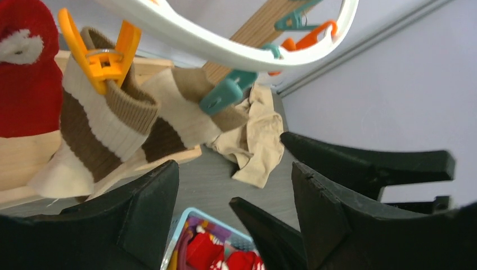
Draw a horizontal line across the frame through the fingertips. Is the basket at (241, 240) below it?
Yes

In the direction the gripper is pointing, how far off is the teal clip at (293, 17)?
About 17.2 centimeters

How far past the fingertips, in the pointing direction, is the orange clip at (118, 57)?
About 3.5 centimeters

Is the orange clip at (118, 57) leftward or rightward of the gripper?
Left

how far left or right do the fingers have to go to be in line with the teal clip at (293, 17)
Right by 6.0 centimeters

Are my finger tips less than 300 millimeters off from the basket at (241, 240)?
No

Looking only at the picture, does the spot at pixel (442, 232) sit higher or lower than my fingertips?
Lower

